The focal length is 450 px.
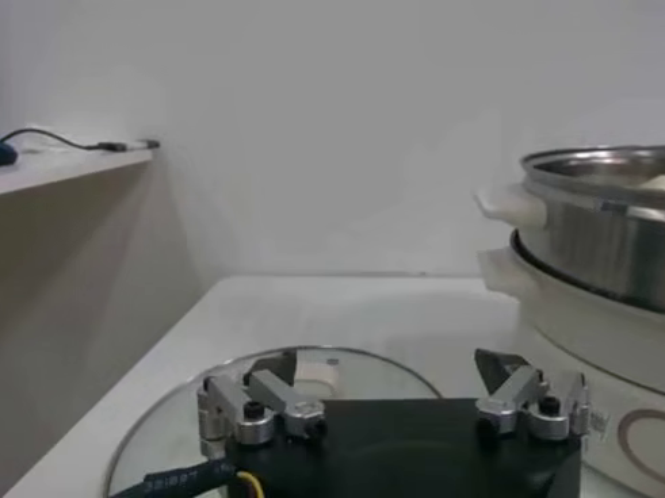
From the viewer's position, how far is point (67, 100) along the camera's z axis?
2.345 ft

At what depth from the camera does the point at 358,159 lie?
67.1 cm

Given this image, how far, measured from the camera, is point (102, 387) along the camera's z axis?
874mm

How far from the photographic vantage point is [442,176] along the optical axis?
658mm

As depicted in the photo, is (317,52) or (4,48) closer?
(317,52)

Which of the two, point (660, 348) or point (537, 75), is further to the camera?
point (537, 75)

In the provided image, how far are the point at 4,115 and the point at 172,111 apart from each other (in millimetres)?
280

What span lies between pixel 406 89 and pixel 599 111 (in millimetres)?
270

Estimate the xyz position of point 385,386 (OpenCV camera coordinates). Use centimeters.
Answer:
(5.3, 13.5, 43.5)

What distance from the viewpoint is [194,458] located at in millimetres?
369

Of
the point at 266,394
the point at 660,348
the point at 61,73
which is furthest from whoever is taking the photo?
the point at 61,73

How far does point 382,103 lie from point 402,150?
7.4 cm

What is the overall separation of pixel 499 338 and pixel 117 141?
637mm

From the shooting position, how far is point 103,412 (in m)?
0.437

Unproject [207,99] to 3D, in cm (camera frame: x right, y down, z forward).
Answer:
(-18.5, -22.3, 67.9)

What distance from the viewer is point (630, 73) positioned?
57.2 centimetres

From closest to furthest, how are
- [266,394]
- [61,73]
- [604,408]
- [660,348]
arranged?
[266,394] → [660,348] → [604,408] → [61,73]

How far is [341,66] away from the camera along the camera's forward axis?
0.634m

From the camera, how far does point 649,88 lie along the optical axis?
574 mm

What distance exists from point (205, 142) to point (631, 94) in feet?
2.032

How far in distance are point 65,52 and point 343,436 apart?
758 millimetres

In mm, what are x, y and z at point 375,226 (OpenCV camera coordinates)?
(69, -35, 699)
